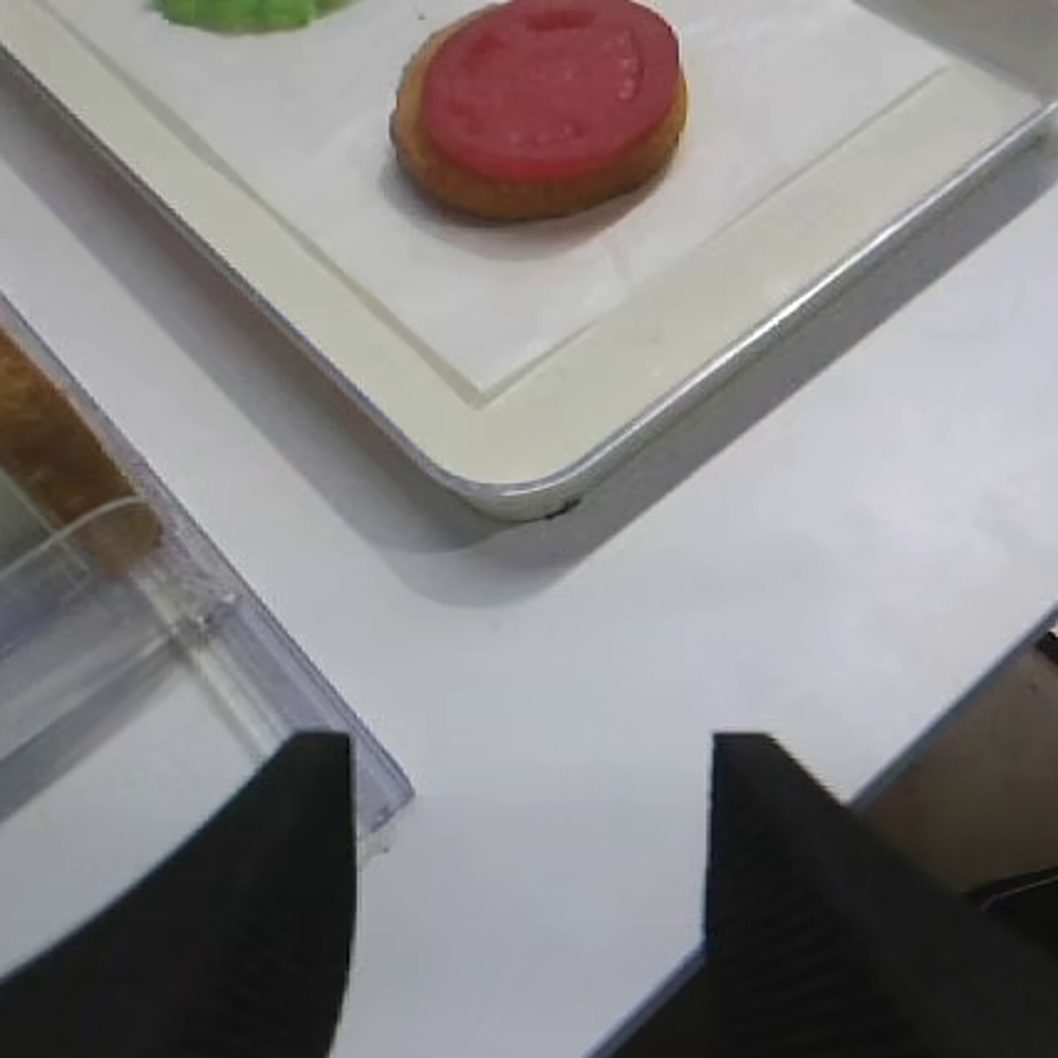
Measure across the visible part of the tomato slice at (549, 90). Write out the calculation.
Real size ≈ 8.0 cm
Edges: (424, 90), (675, 90)
Size in pixels = 675 - 424 = 251 px
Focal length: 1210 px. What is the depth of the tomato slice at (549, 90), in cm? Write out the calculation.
Depth = focal length · real size / size in pixels = 1210 · 8.0 / 251 = 38.6 cm
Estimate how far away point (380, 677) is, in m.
0.310
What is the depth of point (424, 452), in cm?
31.5
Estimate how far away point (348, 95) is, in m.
0.429
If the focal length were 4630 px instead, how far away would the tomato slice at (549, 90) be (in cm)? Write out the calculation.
Depth = focal length · real size / size in pixels = 4630 · 8.0 / 251 = 147.6 cm
